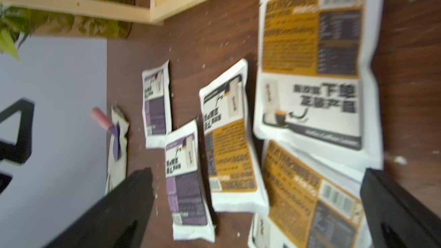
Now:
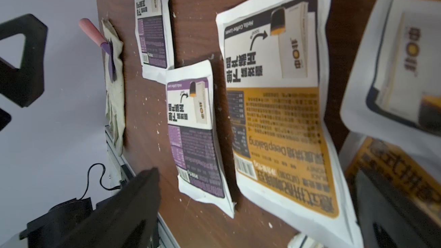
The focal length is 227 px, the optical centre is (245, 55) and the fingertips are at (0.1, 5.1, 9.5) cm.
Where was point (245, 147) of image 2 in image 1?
[214, 168]
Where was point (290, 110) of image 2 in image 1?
[232, 134]
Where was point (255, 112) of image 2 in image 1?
[218, 142]
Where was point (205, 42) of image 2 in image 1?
[192, 109]
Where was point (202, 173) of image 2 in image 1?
[191, 209]
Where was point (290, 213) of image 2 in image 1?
[239, 204]
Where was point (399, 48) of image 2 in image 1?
[265, 93]
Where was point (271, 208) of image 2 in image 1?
[230, 208]
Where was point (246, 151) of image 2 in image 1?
[214, 170]
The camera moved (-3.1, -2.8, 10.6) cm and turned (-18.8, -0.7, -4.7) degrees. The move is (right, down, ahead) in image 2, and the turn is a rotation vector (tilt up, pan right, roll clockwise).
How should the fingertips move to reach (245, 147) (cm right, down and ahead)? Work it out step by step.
In image 1: (214, 168)
Lens distortion: small, but non-square pixels can throw off triangulation
Depth by eye ≈ 14.1 cm
Right of the camera ≈ 0.0 cm
Down from the camera ≈ 5.4 cm
Offset = (right, down, depth) − fingertips = (0.0, 5.4, 14.1) − (0.1, 5.1, 9.5) = (-0.1, 0.3, 4.6) cm
Would closing now pinch that exact spot? no
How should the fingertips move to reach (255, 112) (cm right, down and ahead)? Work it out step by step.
In image 1: (218, 142)
Lens distortion: small, but non-square pixels can throw off triangulation
Depth by eye ≈ 13.1 cm
Right of the camera ≈ 0.6 cm
Down from the camera ≈ 3.1 cm
Offset = (right, down, depth) − fingertips = (0.6, 3.1, 13.1) − (0.1, 5.1, 9.5) = (0.5, -2.0, 3.6) cm
Would closing now pinch that exact spot? no
